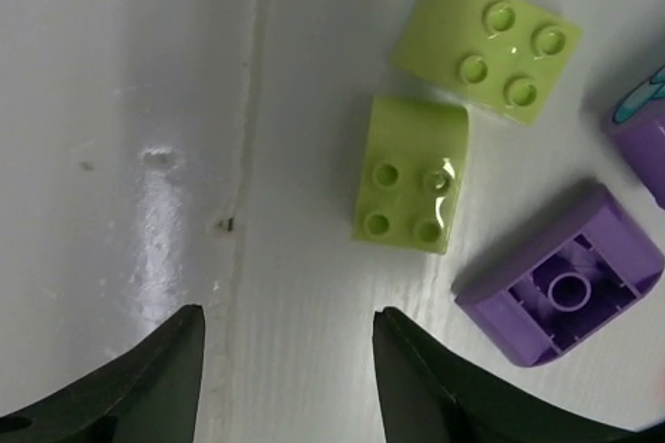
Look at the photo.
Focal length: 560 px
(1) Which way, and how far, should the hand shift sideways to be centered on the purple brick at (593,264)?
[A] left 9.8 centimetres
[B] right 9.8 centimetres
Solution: B
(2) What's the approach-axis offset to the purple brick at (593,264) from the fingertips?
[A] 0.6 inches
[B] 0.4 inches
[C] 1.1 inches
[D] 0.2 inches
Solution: C
